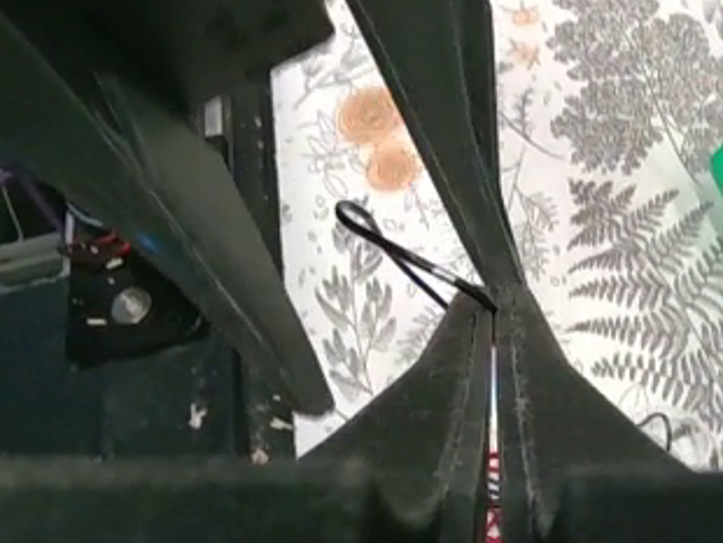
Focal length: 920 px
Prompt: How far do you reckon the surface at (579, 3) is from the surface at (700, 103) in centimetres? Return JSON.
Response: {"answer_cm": 10.1}

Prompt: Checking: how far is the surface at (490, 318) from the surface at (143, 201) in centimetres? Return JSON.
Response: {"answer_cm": 7.0}

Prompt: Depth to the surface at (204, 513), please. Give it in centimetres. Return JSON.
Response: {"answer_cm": 3.5}

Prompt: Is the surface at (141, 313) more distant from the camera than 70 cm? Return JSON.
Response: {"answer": false}

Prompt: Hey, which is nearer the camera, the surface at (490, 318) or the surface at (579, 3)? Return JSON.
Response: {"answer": "surface at (490, 318)"}

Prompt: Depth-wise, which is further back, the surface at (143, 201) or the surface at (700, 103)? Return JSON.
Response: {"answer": "surface at (700, 103)"}

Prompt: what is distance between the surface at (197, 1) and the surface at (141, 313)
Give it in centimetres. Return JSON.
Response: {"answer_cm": 30.5}

